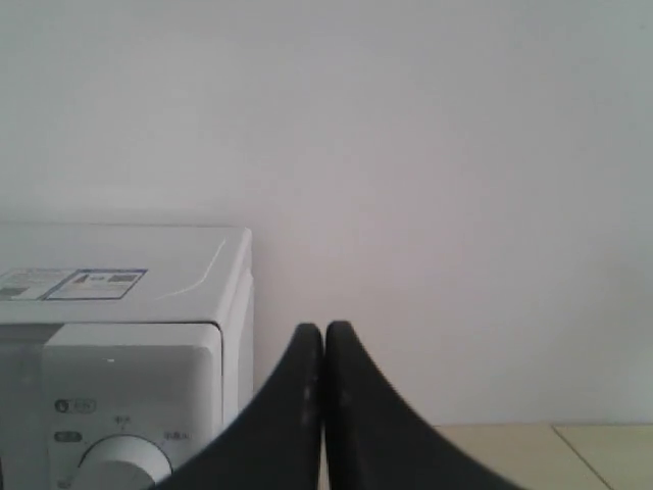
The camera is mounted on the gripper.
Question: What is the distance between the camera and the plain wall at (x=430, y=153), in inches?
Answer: The plain wall at (x=430, y=153) sits about 21.4 inches away.

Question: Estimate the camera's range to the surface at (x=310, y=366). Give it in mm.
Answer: About 94 millimeters.

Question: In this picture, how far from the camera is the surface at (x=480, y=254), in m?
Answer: The depth is 0.579 meters.

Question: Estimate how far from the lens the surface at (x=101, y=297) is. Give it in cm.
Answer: Around 30.0 centimeters.

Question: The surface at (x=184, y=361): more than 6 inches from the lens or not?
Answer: Yes.

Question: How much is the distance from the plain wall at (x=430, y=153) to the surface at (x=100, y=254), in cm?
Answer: Roughly 34.0 centimeters.

